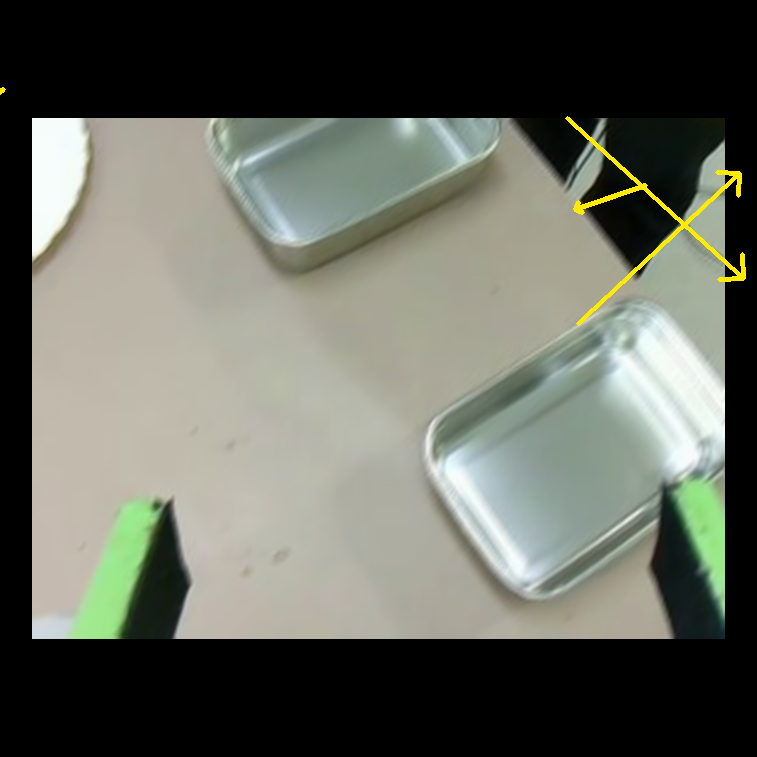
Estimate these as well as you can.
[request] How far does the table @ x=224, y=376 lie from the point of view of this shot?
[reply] Around 577 mm.
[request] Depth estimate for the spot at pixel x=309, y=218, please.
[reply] Around 618 mm.
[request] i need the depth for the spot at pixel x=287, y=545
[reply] Around 541 mm.
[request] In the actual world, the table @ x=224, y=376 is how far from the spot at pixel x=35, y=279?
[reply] Around 160 mm.
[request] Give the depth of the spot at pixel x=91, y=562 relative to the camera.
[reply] Around 531 mm.
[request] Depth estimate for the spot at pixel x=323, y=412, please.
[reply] Around 571 mm.
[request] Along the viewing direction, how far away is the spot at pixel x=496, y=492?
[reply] Around 556 mm.
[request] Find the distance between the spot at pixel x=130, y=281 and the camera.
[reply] Around 598 mm.
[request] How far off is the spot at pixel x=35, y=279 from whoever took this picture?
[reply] Around 594 mm.
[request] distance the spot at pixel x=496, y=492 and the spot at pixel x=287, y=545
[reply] Around 136 mm.
